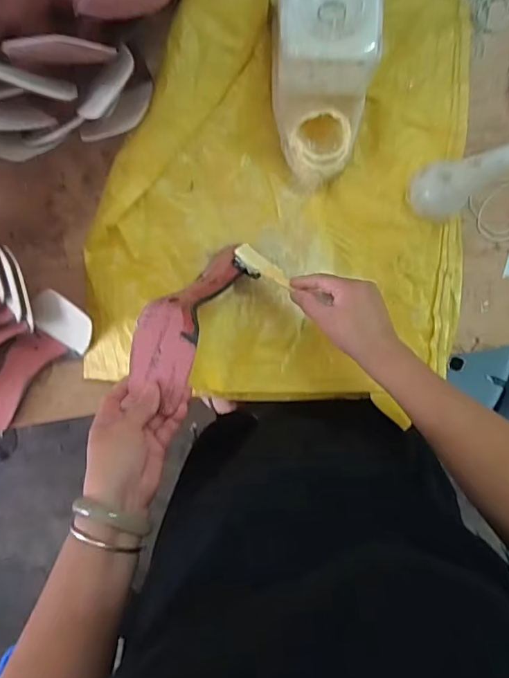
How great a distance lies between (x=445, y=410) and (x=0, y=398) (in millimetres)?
539

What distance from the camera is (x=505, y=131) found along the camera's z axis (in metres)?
0.57

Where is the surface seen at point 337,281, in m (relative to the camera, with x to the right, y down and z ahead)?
(0.088, -0.060, 0.471)

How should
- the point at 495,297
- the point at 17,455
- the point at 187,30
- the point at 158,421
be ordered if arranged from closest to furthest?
the point at 158,421
the point at 187,30
the point at 495,297
the point at 17,455

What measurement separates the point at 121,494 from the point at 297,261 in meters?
0.34

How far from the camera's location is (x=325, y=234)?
57.7 centimetres

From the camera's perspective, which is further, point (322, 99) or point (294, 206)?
point (294, 206)

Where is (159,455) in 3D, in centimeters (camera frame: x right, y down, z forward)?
(-9.3, 11.6, 45.8)

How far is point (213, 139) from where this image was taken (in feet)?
1.80

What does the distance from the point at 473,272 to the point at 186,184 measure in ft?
1.27

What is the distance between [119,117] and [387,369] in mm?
433

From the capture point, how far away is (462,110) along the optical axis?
0.54 meters

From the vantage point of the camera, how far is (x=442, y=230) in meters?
0.56

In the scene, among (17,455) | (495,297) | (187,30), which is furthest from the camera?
(17,455)

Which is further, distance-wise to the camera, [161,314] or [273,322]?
[273,322]

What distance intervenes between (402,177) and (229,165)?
0.711 ft

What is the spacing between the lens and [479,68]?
55.6cm

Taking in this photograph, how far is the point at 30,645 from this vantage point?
1.158 ft

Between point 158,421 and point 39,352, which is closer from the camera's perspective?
point 158,421

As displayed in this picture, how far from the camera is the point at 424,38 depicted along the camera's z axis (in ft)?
1.76

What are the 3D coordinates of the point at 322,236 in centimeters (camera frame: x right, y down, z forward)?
(8.8, -13.1, 57.5)

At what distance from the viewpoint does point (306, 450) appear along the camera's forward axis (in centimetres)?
49.7

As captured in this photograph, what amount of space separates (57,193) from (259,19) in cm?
32.1
